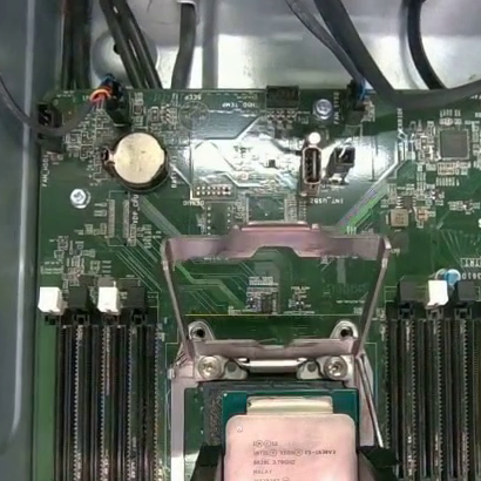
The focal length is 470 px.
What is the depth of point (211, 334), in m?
0.177
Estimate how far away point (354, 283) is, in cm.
17.9
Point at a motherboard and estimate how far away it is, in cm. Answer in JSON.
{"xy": [209, 246], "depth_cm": 17.9}
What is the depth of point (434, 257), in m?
0.180
